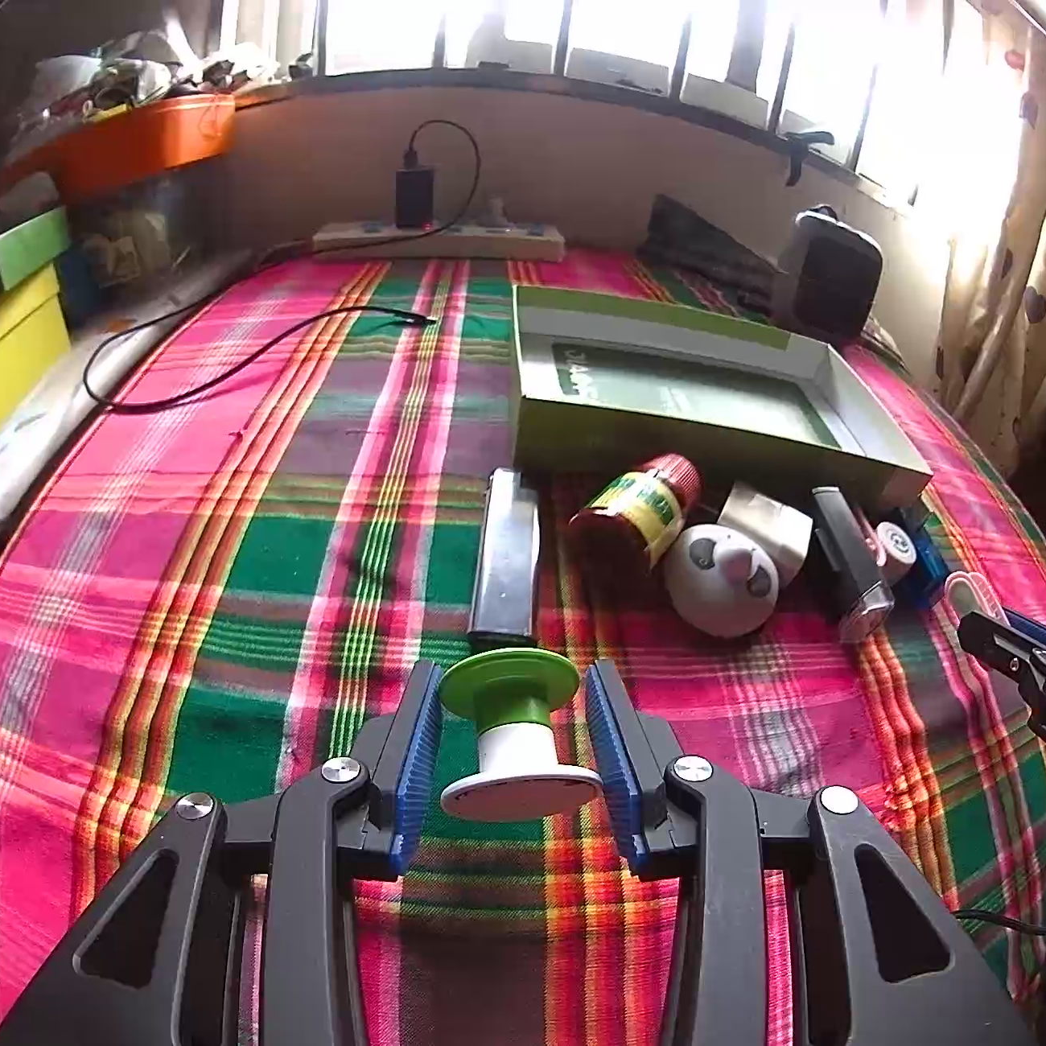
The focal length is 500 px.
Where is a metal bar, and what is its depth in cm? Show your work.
Pixel: (508, 556)
Edges: (479, 555), (538, 559)
Size in pixels = √((538 − 479)² + (559 − 555)²) = 59 px
Actual size ≈ 2.0 cm
Depth = focal length × actual size ÷ size in pixels = 500 × 2.0 ÷ 59 = 16.9 cm
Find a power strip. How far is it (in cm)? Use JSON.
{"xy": [440, 238], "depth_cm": 41.6}
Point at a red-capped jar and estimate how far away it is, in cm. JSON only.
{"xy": [637, 508], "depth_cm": 15.7}
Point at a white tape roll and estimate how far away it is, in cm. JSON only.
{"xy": [896, 548], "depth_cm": 18.3}
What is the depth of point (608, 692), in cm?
10.1
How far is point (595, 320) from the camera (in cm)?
29.7
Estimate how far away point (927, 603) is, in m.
0.182
